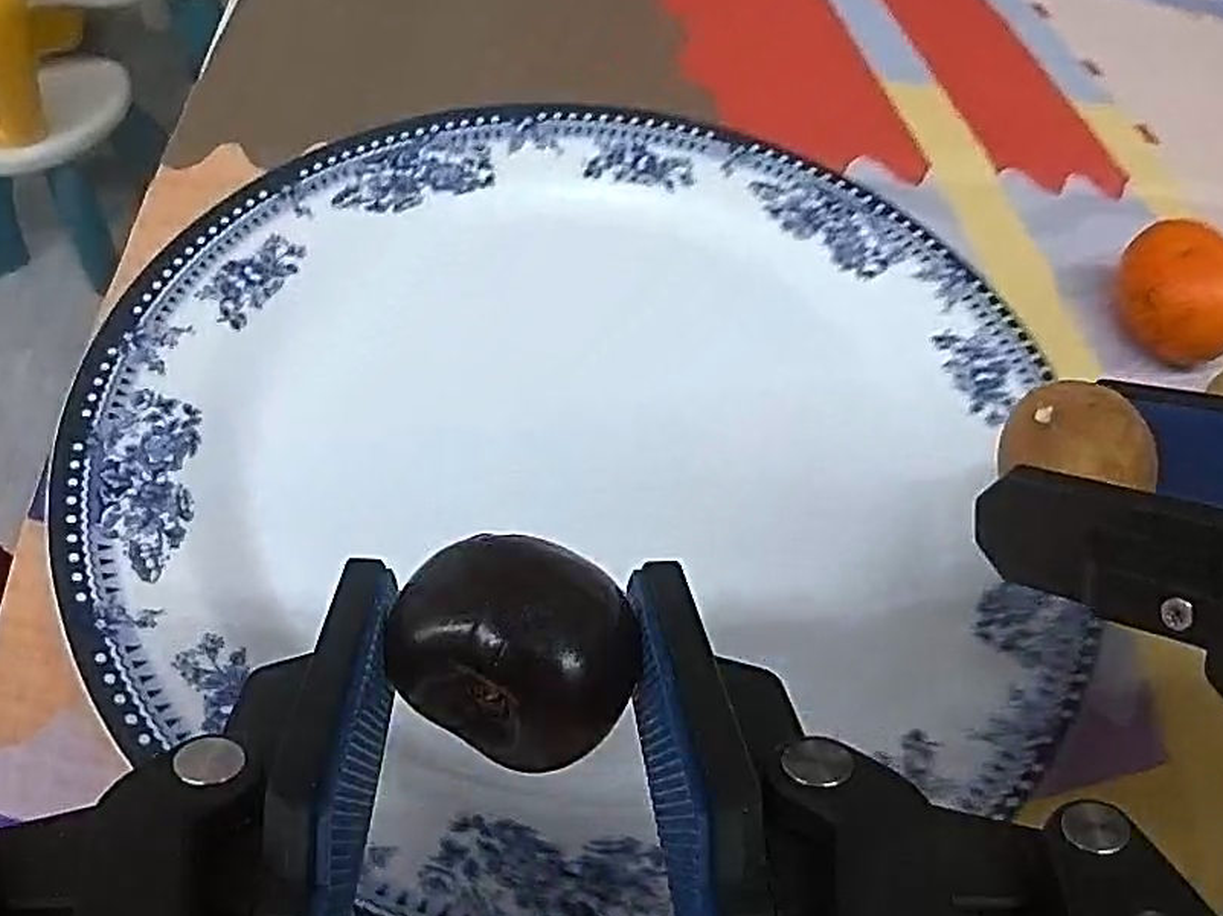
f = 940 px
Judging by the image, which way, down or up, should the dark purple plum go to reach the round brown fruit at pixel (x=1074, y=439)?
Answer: Up.
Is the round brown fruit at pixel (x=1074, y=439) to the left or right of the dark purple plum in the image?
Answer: Right.
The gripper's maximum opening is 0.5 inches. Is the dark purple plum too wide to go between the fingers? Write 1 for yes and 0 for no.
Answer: 1
